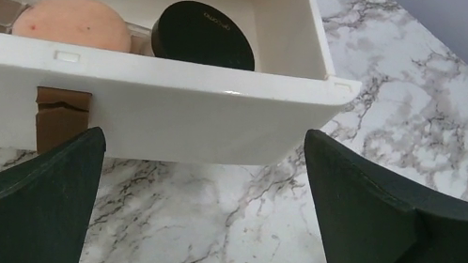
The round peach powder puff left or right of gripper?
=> Left
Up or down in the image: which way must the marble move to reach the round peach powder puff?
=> Up
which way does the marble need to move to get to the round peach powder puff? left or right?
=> Left
